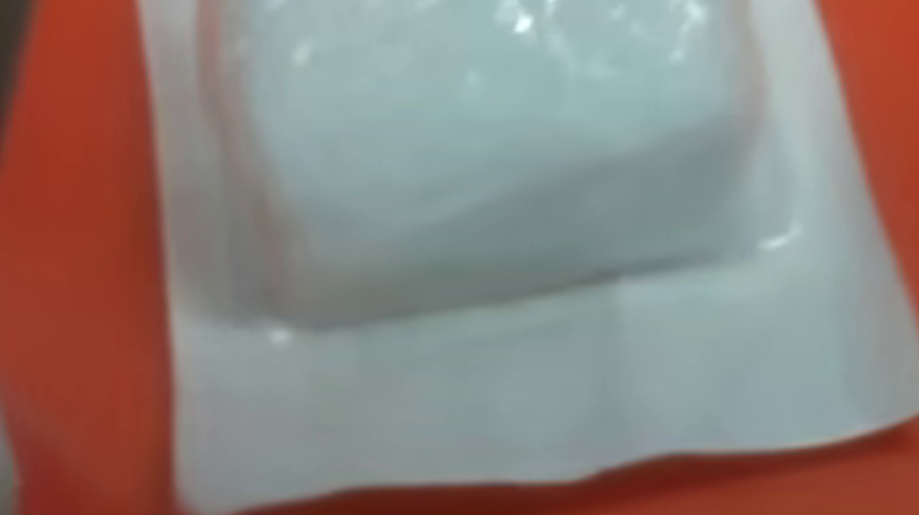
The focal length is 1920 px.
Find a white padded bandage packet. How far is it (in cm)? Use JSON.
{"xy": [519, 210], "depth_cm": 17.7}
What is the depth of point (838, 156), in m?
0.196
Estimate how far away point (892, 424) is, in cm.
18.3
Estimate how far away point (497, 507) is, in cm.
18.1
